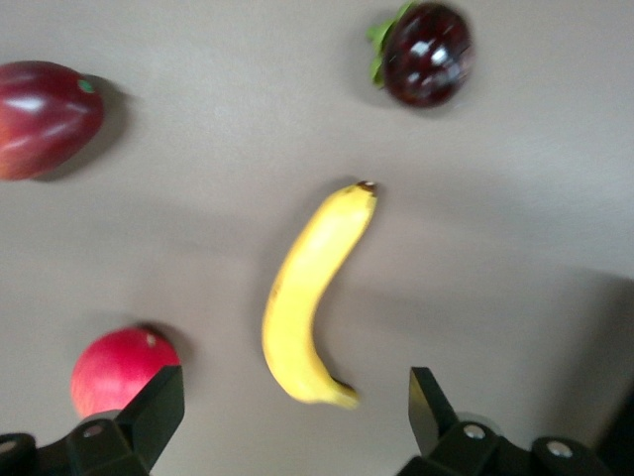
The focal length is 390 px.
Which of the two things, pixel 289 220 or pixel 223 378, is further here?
pixel 223 378

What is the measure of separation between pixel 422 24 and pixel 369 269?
0.574ft

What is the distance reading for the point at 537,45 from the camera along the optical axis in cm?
26.1

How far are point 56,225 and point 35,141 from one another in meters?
0.094

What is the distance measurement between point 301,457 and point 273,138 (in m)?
0.295

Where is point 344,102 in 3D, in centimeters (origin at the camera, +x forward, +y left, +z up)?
(28.1, -1.8, 10.2)

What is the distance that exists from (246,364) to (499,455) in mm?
275

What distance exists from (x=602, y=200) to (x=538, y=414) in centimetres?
18.8

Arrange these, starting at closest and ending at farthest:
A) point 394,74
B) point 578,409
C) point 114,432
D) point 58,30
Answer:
point 114,432 < point 394,74 < point 58,30 < point 578,409

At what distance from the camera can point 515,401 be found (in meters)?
0.331

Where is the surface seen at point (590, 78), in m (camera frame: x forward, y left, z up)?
(0.264, -0.188, 0.113)

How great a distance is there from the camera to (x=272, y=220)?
308mm

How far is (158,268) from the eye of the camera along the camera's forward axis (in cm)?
32.7

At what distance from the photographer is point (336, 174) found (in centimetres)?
29.5

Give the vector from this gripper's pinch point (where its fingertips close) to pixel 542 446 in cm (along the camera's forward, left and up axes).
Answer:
(-6.7, -6.7, 1.0)

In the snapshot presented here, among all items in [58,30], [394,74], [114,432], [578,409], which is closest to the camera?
[114,432]

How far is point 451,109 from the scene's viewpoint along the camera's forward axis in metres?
0.276

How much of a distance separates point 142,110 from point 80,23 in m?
0.073

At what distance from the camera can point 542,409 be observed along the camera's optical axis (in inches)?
13.04

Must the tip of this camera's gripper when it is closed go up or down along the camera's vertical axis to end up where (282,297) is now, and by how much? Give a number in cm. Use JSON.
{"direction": "up", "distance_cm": 2.2}

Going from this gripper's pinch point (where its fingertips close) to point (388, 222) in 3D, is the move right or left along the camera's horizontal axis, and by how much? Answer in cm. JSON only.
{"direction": "right", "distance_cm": 6.4}

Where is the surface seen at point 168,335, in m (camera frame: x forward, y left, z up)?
(0.343, 0.136, -0.084)

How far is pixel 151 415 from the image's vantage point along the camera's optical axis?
12.2 cm

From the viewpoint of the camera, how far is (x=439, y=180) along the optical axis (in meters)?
0.290

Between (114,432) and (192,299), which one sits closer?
(114,432)

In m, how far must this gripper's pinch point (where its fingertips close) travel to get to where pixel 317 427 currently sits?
0.221

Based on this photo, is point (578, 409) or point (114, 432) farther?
point (578, 409)
